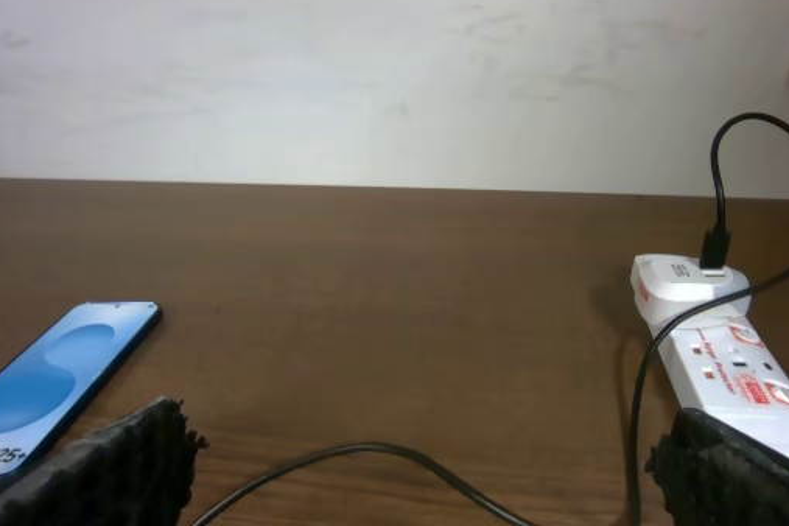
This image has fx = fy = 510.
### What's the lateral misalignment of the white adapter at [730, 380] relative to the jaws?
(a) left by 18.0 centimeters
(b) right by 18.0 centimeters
(b) right by 18.0 centimeters

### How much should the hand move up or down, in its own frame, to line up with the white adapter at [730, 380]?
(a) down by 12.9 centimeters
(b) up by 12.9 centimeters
(a) down by 12.9 centimeters

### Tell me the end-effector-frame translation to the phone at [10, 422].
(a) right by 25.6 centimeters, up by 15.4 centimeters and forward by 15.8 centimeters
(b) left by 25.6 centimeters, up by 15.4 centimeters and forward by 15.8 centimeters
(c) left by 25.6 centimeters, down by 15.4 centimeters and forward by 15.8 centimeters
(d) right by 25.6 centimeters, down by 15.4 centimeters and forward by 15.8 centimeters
(c) left by 25.6 centimeters, down by 15.4 centimeters and forward by 15.8 centimeters

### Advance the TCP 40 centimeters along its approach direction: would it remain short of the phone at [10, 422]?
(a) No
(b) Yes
(a) No

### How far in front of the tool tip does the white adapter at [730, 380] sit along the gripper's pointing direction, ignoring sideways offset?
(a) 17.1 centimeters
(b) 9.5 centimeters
(a) 17.1 centimeters

